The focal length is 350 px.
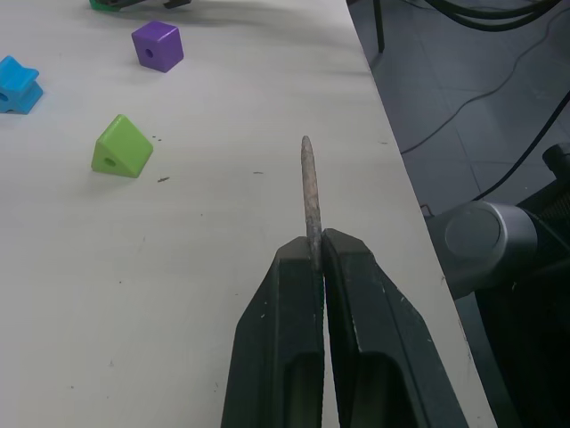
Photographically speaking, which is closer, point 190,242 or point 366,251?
point 366,251

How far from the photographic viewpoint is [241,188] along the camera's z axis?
0.227m

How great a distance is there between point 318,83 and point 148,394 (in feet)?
0.848

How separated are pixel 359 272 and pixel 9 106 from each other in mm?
304

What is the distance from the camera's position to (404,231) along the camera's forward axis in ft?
0.687

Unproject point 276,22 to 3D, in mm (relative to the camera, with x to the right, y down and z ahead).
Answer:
(-9, -201, 368)

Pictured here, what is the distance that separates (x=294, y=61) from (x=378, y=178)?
0.157 meters

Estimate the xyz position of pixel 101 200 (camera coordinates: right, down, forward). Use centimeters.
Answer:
(-11.6, -0.8, 21.9)

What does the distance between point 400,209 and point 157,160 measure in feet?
0.542

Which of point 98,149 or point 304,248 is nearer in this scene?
point 304,248

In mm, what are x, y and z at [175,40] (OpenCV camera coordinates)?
(-95, -150, 302)

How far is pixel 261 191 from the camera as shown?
226 millimetres

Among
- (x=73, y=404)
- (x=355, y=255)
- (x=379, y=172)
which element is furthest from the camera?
(x=379, y=172)

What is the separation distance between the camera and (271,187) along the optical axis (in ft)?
0.748

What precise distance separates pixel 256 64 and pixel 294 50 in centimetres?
4.4

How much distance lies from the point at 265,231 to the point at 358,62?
207mm

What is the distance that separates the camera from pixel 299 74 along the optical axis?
0.310 metres

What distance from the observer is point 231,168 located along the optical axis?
0.238 meters

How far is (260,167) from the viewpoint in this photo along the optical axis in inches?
9.42

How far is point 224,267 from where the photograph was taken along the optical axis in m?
0.192

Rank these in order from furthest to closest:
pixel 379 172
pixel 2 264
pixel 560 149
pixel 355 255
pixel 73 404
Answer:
pixel 560 149 > pixel 379 172 > pixel 2 264 > pixel 73 404 > pixel 355 255

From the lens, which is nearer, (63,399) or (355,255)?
(355,255)

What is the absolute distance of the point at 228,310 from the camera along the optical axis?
177 mm
